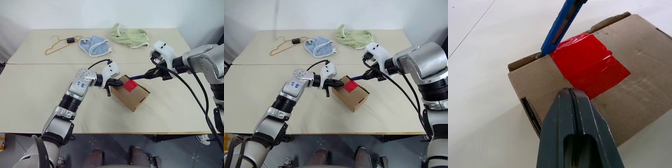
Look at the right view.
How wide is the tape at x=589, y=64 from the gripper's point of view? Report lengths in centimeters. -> Approx. 5.7 cm.
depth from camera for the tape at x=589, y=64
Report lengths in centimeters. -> Approx. 11.6 cm.
